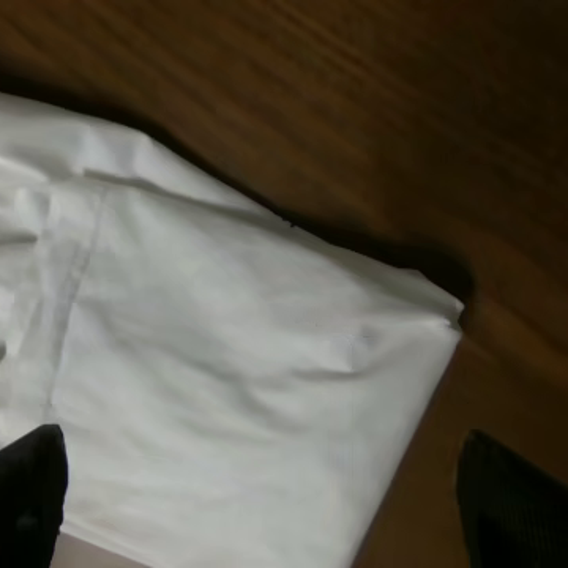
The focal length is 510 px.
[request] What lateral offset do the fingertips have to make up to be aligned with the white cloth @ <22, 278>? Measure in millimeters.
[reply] 121 millimeters to the left.
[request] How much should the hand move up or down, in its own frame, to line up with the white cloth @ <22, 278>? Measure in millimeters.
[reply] 33 millimeters down.
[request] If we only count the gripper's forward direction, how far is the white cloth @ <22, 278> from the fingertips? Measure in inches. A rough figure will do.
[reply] 6 inches.
